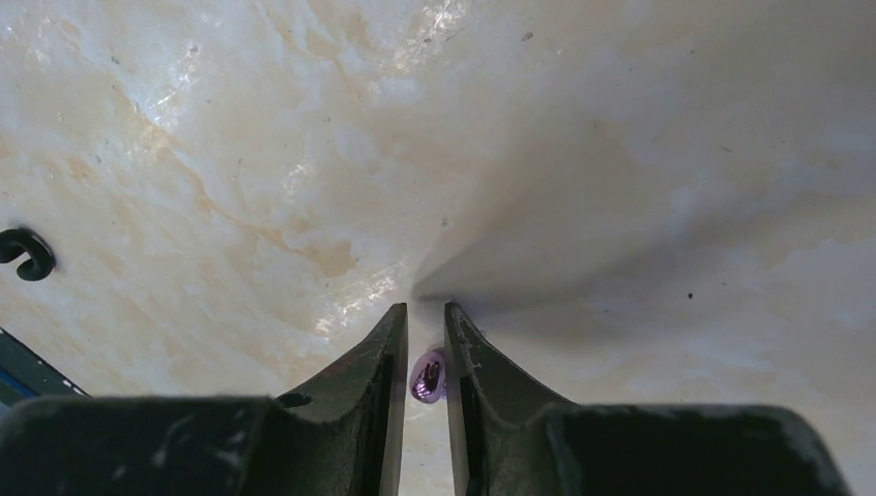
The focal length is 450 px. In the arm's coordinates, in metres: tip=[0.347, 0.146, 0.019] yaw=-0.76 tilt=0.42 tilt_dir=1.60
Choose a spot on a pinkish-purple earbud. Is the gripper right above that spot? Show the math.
Pinkish-purple earbud: pixel (430, 367)
Where the gripper would land: (430, 304)
Error right in the picture ≈ 0.002 m
Error up in the picture ≈ -0.026 m
Picture right, in the arm's axes = (cos(yaw), sin(yaw)) = (cos(-0.76), sin(-0.76)) = (0.725, -0.689)
Picture up, in the arm's axes = (-sin(yaw), cos(yaw)) = (0.689, 0.725)
Move = error right × picture right + error up × picture up = 0.002 × (0.725, -0.689) + (-0.026) × (0.689, 0.725) = (-0.016, -0.020) m
New position = tip + move = (0.347, 0.146) + (-0.016, -0.020) = (0.331, 0.126) m
Distance to move = √((-0.016)² + (-0.020)²) = 0.026 m
Lined up (within 0.02 m)? 0.026 ≥ 0.02, so no
